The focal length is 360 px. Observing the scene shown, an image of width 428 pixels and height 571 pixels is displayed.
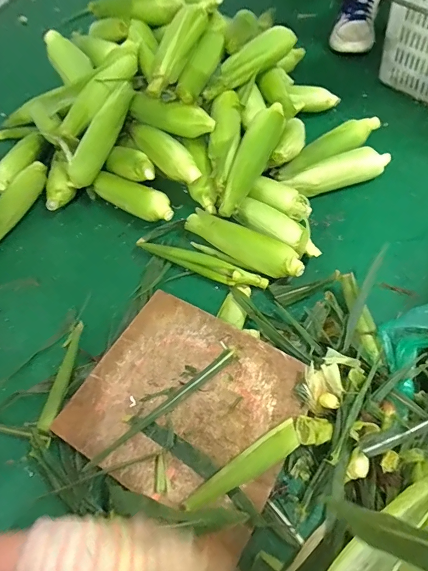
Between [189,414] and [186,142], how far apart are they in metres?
0.520

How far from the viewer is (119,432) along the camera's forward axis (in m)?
0.494

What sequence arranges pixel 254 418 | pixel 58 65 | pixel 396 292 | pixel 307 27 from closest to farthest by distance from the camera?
1. pixel 254 418
2. pixel 396 292
3. pixel 58 65
4. pixel 307 27

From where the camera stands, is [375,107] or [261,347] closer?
[261,347]

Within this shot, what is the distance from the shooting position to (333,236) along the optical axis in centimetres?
65.1

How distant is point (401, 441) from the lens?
424 mm

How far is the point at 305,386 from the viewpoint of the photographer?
0.486 m

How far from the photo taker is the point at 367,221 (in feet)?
2.195

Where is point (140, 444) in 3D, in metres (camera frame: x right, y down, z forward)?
(-0.098, 0.213, 0.485)

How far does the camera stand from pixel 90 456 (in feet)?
1.579

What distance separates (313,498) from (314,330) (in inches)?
8.87

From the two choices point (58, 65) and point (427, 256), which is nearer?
point (427, 256)

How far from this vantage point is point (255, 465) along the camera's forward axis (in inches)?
17.47

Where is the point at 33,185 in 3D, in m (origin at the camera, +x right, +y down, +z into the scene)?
(-0.387, -0.214, 0.777)

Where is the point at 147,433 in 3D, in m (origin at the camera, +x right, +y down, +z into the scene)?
(-0.090, 0.201, 0.491)

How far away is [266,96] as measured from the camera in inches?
29.56

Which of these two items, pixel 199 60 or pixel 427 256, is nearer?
pixel 427 256

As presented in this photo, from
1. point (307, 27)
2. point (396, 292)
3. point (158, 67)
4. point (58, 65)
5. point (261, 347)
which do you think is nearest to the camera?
point (261, 347)

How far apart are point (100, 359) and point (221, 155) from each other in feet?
1.375

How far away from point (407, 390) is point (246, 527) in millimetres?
261

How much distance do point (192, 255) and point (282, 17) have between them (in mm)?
842

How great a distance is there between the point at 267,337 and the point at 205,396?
137 millimetres

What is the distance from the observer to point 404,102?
0.847m
